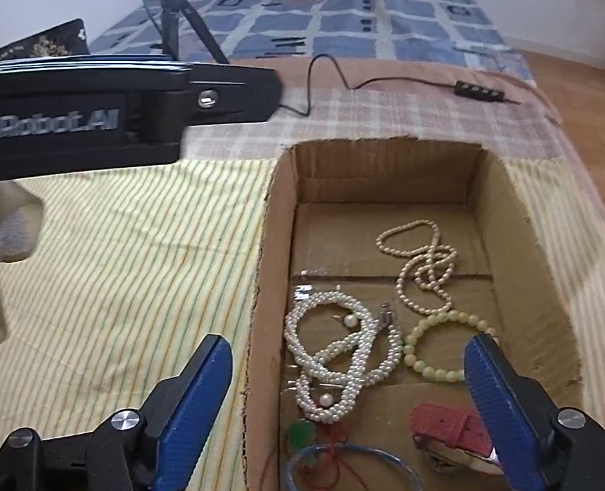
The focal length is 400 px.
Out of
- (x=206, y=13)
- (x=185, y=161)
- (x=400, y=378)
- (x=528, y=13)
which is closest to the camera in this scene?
(x=400, y=378)

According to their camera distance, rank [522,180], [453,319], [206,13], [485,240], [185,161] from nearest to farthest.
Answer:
[453,319]
[485,240]
[522,180]
[185,161]
[206,13]

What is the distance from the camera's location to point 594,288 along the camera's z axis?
0.841 feet

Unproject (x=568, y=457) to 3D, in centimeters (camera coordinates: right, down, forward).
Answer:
(5.1, 4.3, 5.7)

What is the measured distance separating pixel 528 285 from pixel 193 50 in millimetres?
654

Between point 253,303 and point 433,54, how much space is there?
0.568 meters

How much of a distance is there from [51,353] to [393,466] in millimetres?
263

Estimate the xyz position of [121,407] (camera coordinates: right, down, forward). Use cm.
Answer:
(-12.8, 11.1, 23.8)

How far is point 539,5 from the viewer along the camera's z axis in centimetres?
119.8

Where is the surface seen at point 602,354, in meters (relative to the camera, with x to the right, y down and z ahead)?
(0.219, 0.084, 0.223)

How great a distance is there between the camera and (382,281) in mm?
281

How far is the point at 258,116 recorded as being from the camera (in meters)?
0.125

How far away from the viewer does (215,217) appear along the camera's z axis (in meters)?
0.340

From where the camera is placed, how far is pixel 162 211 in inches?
13.81

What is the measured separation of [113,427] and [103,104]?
0.069 m

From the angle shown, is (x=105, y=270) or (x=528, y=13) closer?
(x=105, y=270)

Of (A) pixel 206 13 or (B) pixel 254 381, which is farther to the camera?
(A) pixel 206 13

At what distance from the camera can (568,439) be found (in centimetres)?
6.0

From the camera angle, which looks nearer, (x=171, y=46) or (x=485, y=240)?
(x=485, y=240)

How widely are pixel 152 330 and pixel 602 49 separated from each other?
77.74 inches

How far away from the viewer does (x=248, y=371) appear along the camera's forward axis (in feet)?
0.607

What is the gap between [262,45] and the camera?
2.097 feet

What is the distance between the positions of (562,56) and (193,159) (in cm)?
173.6
